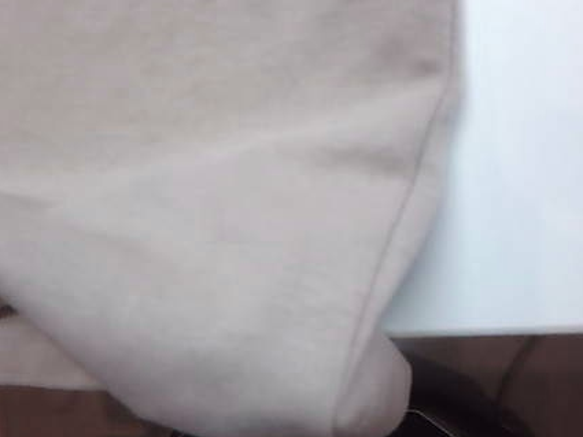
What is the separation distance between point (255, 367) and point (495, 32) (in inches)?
3.22

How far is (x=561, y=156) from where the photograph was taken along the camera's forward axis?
0.405 ft

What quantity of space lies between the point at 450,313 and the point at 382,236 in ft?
0.073

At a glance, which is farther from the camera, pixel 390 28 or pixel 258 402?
pixel 390 28

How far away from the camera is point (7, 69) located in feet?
0.578

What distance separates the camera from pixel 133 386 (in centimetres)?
10.9

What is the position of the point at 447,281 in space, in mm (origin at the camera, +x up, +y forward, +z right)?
(-13, 132, 33)

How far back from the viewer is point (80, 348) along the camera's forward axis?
115 millimetres

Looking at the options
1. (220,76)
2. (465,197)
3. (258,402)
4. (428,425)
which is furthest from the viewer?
(428,425)

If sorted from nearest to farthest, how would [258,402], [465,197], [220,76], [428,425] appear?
[258,402]
[465,197]
[220,76]
[428,425]

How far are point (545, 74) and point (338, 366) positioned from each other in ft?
0.231

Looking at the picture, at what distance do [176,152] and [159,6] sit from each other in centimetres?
3.7

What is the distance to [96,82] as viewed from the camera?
16.5 cm

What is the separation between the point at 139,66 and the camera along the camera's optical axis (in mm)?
160

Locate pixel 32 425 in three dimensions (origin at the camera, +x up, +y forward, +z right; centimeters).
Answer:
(-38.3, 115.1, -47.8)

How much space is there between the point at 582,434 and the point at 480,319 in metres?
0.810

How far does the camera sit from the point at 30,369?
16.1 centimetres

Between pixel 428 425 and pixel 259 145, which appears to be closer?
pixel 259 145

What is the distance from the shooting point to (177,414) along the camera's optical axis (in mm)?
108

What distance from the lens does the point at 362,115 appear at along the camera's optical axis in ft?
0.451

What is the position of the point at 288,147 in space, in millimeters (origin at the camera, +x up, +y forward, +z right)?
(16, 143, -1)

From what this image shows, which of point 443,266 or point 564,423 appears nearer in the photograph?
point 443,266
